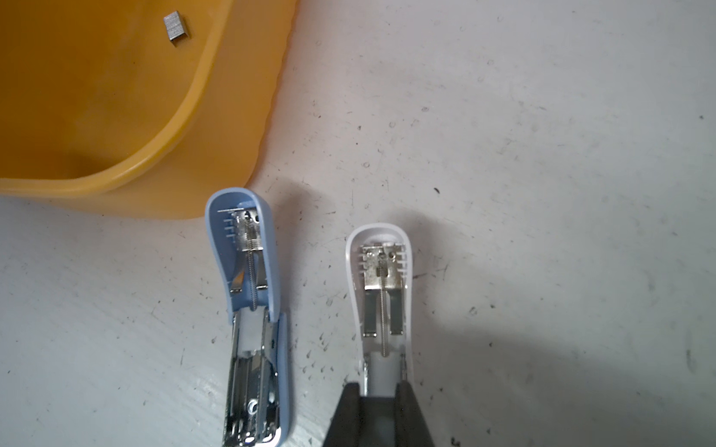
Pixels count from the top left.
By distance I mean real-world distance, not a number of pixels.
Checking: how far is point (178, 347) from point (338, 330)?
The distance from point (178, 347) to point (338, 330) is 3.4 in.
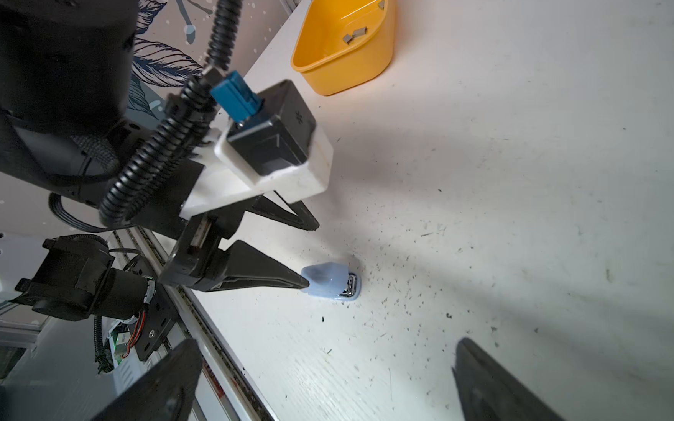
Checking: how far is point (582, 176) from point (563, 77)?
The distance from point (582, 176) to point (563, 77) is 4.3 in.
